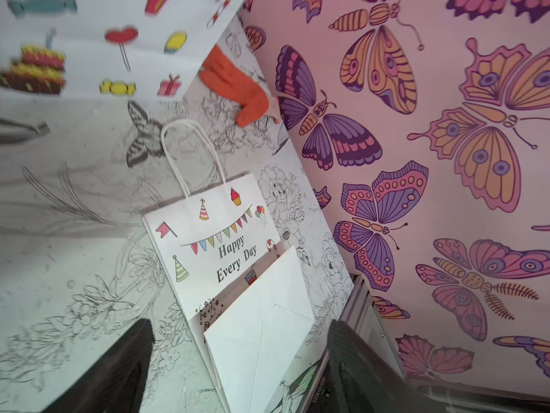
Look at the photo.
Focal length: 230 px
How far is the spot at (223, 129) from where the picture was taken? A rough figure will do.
approx. 38 cm

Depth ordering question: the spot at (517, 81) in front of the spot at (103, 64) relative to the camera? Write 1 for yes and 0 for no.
0

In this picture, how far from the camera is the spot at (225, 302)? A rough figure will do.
approx. 29 cm

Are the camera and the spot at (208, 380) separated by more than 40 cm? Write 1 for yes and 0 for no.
0

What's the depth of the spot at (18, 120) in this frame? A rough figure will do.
approx. 18 cm

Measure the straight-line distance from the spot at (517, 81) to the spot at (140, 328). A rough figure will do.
approx. 55 cm

